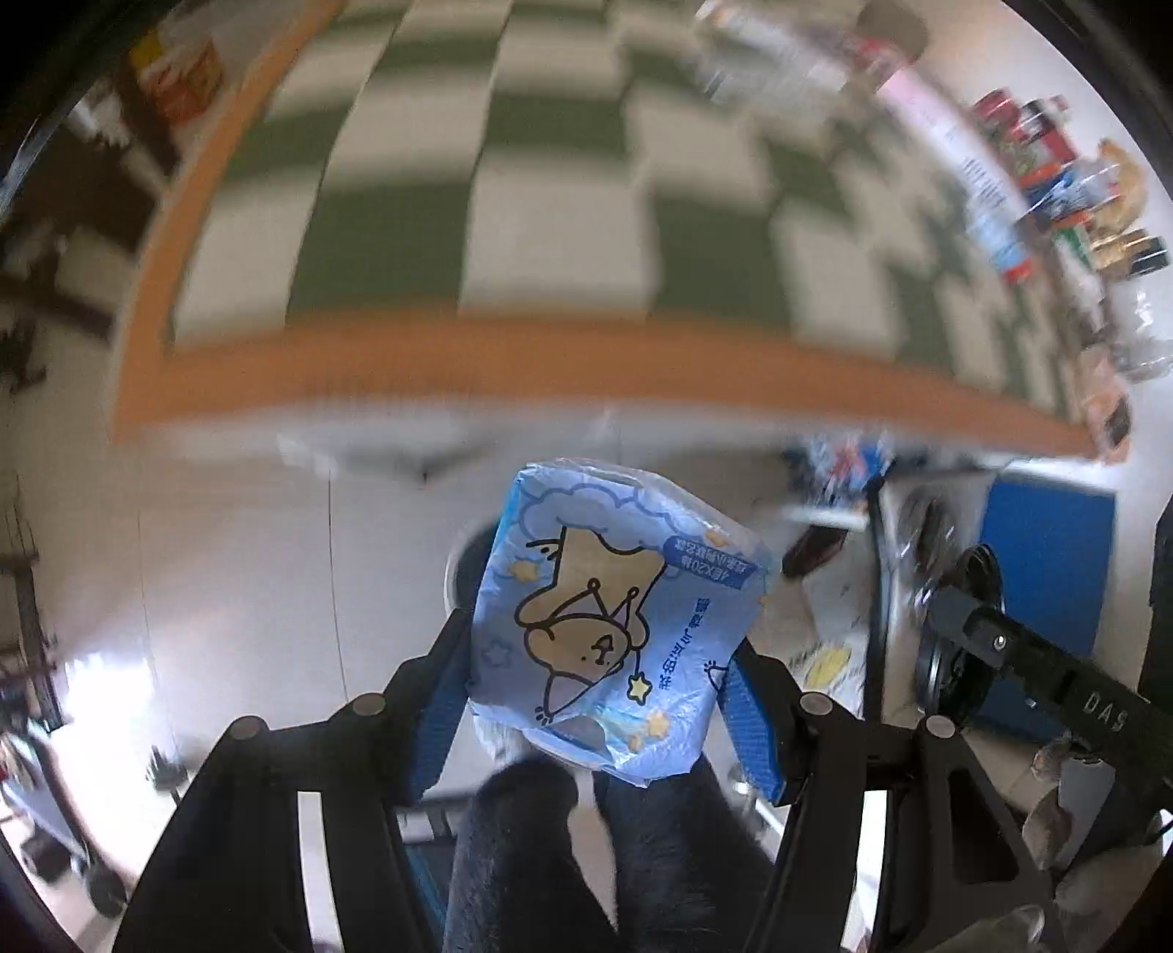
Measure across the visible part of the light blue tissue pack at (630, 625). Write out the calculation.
Physical size ≈ 6.2 cm
Endpoints: (483, 575), (731, 659)
Size in the image = √((731 - 483)² + (659 - 575)²) = 262 px
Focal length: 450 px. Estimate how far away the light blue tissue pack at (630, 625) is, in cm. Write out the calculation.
Depth = focal length × physical size / size in the image = 450 × 6.2 / 262 = 10.6 cm
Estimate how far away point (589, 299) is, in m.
0.18
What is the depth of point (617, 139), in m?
0.19
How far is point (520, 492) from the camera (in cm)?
10.7
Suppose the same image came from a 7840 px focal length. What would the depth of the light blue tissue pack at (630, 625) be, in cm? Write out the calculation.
Depth = focal length × physical size / size in the image = 7840 × 6.2 / 262 = 185.5 cm
